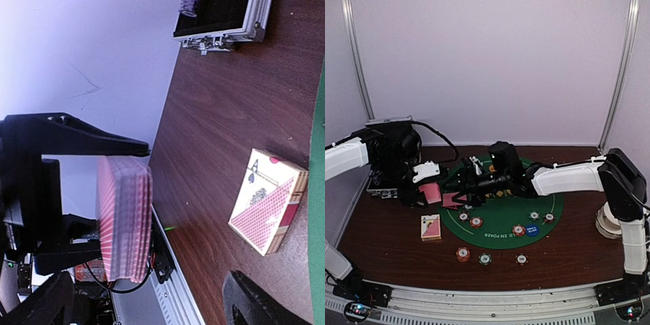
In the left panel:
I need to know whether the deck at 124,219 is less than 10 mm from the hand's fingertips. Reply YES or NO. NO
